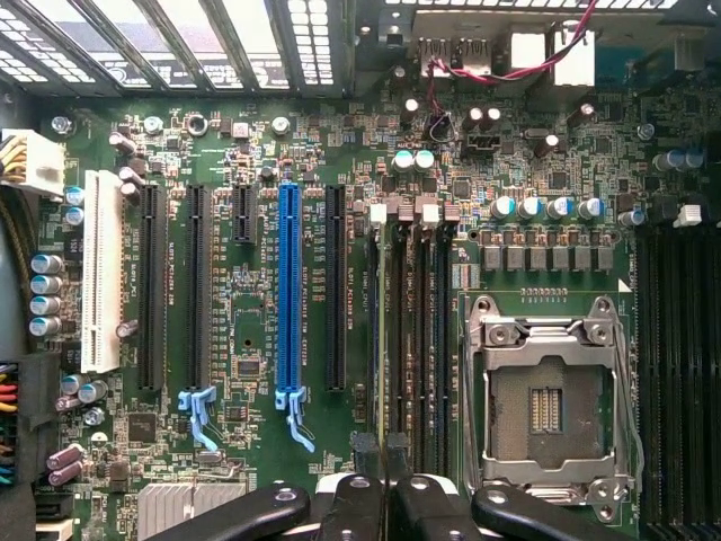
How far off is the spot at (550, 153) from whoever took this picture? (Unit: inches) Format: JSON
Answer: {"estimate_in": 8.1}
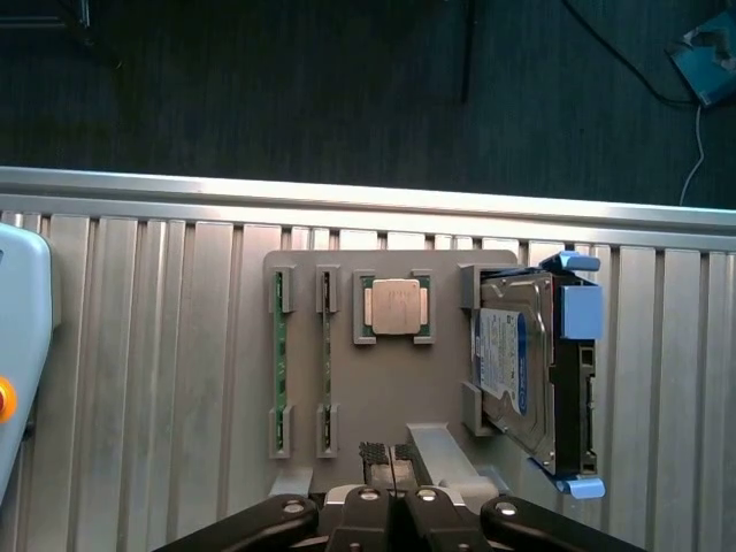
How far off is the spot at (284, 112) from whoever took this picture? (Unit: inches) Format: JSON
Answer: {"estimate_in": 48.3}
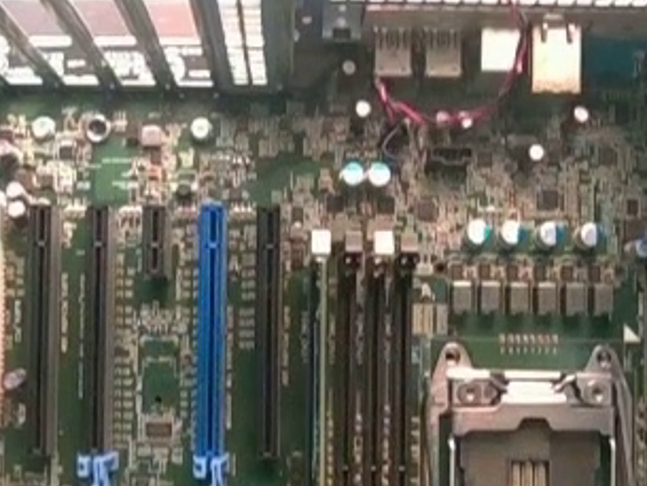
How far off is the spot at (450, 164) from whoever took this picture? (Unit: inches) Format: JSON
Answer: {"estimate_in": 12.1}
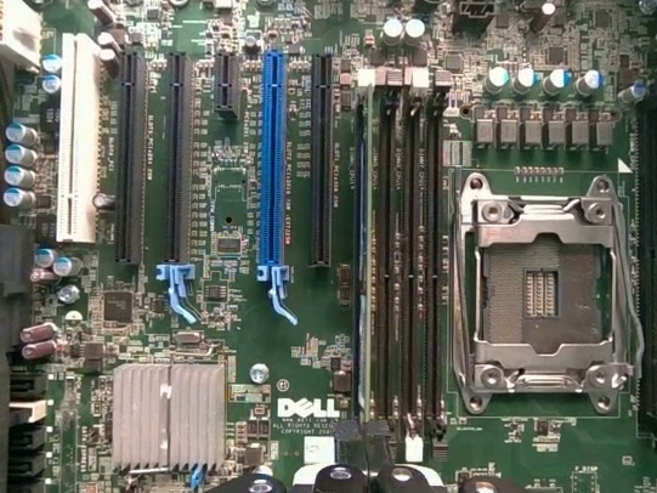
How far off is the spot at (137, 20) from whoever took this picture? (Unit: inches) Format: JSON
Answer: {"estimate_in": 8.4}
